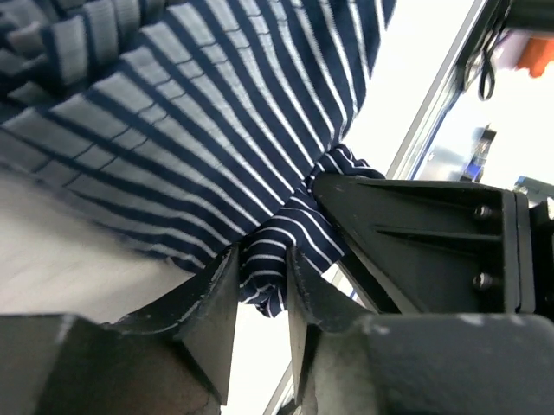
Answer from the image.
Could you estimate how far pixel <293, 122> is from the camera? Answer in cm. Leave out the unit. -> 11.8
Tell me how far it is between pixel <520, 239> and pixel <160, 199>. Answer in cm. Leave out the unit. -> 12.8
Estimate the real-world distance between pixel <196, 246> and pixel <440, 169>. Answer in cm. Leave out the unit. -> 48.7
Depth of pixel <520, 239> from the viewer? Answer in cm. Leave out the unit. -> 12.5
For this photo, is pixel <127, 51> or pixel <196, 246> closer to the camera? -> pixel <127, 51>
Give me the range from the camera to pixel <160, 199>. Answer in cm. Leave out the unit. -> 10.3
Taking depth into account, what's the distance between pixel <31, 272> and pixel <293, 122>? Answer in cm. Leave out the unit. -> 9.0
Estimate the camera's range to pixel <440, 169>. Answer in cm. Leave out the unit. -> 51.8
